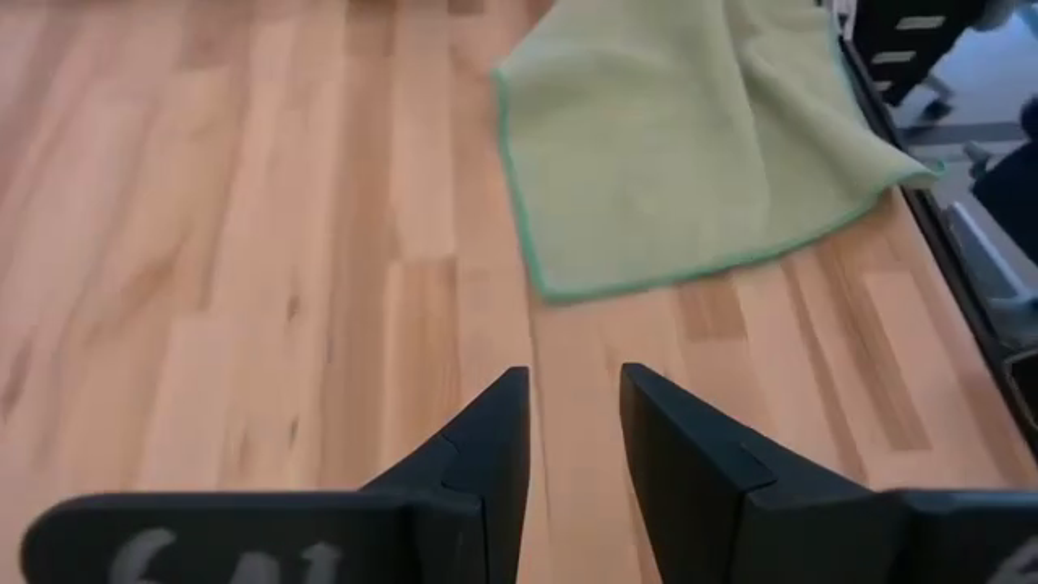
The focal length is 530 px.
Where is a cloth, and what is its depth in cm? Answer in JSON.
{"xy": [693, 154], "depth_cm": 38.2}
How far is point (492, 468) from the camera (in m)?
0.064
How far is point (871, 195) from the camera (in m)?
0.345
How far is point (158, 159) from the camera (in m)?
0.374
